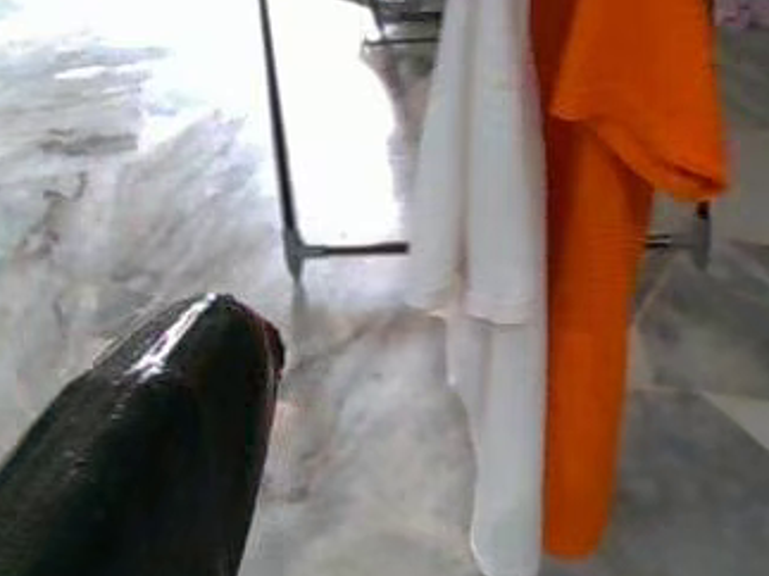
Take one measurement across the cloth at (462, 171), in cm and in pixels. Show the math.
Real size ≈ 8.8 cm
Edges: (417, 171), (541, 171)
Size in pixels = 541 - 417 = 124 px
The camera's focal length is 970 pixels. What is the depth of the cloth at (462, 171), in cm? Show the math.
Distance from the camera = focal length · real size / size in pixels = 970 · 8.8 / 124 = 68.8 cm
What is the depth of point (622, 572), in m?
0.937
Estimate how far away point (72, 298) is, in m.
1.314
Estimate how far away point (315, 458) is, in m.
1.070
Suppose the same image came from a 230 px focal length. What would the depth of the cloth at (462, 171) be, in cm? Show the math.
Distance from the camera = focal length · real size / size in pixels = 230 · 8.8 / 124 = 16.3 cm
